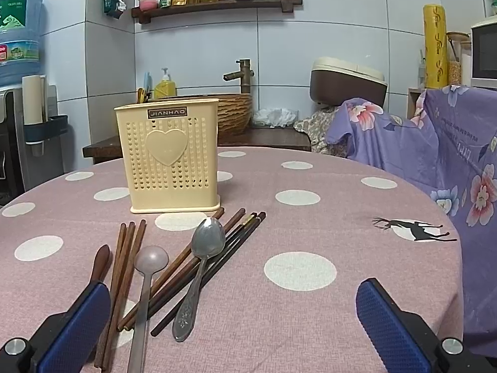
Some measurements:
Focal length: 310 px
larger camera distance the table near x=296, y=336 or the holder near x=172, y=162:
The holder.
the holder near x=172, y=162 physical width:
130 millimetres.
